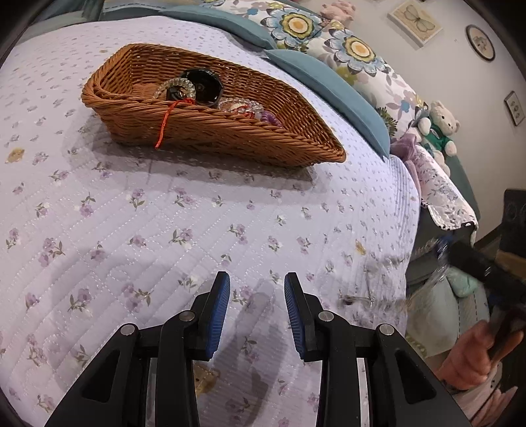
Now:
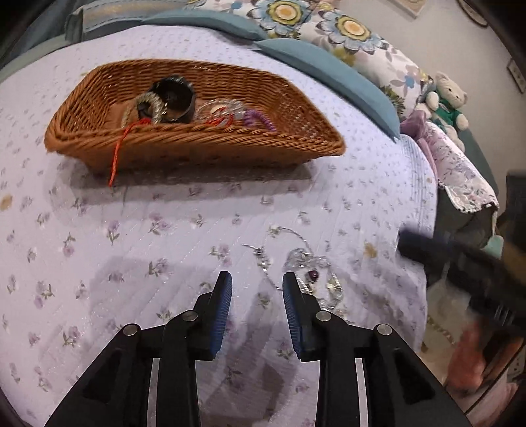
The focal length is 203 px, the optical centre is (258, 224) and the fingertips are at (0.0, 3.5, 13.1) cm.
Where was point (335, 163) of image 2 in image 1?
[331, 171]
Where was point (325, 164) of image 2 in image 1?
[323, 171]
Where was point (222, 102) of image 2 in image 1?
[241, 101]
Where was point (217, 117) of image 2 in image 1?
[242, 113]
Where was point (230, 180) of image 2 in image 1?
[245, 171]
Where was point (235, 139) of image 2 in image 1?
[262, 133]
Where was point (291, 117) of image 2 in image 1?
[298, 125]
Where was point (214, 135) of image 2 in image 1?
[247, 126]
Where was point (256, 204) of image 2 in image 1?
[266, 195]
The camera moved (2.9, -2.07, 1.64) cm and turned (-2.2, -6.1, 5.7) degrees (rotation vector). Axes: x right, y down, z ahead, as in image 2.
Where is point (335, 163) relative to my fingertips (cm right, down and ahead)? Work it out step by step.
In image 1: (331, 171)
Lens distortion: small
With the camera's turn undone = (331, 171) rotated by (2.2, 6.1, -5.7) degrees = (351, 151)
Shift in x = 351 − 335 = 16 px
Pixels from centre = 351 − 258 = 93 px
Depth = (focal length × move right − pixels from centre × move ahead) ÷ shift = (203 × 2.9 − 93 × 1.64) ÷ 16 = (588.7 − 152.52) ÷ 16 = 436.18 ÷ 16 = 27.3 cm
Right of the camera ≈ 11.1 cm
Down from the camera ≈ -9.0 cm
From the fingertips = (right, down, depth) − fingertips = (11.1, -9.0, 27.3) − (0.0, 3.5, 13.1) = (11.1, -12.5, 14.2) cm
Between the fingers? no
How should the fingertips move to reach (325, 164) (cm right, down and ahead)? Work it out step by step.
In image 1: (323, 171)
Lens distortion: small
With the camera's turn undone = (323, 171) rotated by (2.2, 6.1, -5.7) degrees = (342, 153)
Shift in x = 342 − 325 = 17 px
Pixels from centre = 342 − 258 = 84 px
Depth = (focal length × move right − pixels from centre × move ahead) ÷ shift = (203 × 2.9 − 84 × 1.64) ÷ 17 = (588.7 − 137.76) ÷ 17 = 450.94 ÷ 17 = 26.5 cm
Right of the camera ≈ 9.3 cm
Down from the camera ≈ -8.4 cm
From the fingertips = (right, down, depth) − fingertips = (9.3, -8.4, 26.5) − (0.0, 3.5, 13.1) = (9.3, -11.9, 13.4) cm
Between the fingers? no
